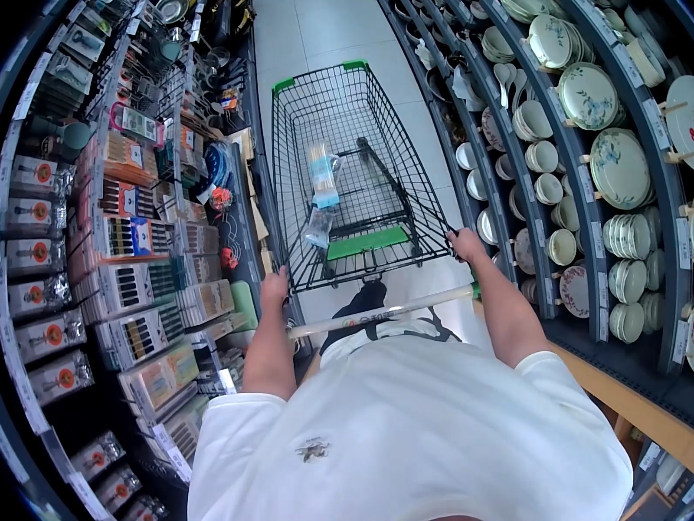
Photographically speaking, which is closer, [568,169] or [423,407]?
[423,407]

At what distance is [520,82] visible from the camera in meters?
0.740

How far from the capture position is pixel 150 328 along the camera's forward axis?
544 mm

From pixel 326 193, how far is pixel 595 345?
1141mm

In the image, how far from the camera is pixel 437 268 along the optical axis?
4.858ft

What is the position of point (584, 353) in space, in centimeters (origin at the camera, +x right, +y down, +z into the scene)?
(70.3, 27.9, 52.8)

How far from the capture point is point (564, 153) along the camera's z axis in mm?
518

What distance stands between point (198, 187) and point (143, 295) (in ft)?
2.699

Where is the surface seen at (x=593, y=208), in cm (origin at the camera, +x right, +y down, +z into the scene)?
(67.4, -15.0, 49.4)

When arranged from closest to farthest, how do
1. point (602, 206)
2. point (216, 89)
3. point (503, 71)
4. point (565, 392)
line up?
point (565, 392)
point (602, 206)
point (503, 71)
point (216, 89)

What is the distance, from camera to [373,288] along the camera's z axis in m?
1.296

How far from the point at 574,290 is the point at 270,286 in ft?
3.414

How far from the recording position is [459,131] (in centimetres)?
127.6

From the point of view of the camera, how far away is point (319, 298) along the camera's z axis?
59.98 inches

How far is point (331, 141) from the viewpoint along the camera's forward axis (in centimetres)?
105.9

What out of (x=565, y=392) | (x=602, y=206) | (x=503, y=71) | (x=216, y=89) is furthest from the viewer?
(x=216, y=89)

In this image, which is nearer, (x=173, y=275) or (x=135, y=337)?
(x=135, y=337)

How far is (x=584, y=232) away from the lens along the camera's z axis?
0.527 metres

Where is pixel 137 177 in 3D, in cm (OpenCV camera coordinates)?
(-65.4, -25.7, 61.2)

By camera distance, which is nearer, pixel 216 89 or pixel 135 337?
pixel 135 337

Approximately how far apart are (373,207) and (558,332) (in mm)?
893

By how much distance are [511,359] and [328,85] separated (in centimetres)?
103.6

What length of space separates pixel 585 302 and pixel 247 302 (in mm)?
1403
